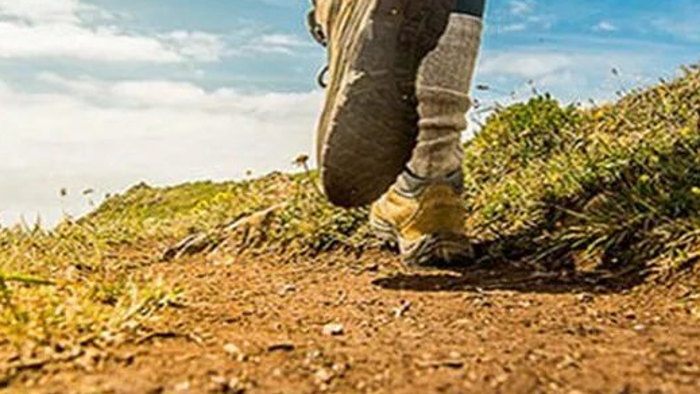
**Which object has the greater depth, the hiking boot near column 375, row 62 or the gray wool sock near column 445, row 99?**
the gray wool sock

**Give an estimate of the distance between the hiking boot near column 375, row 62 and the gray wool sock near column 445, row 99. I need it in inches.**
about 11.0 inches

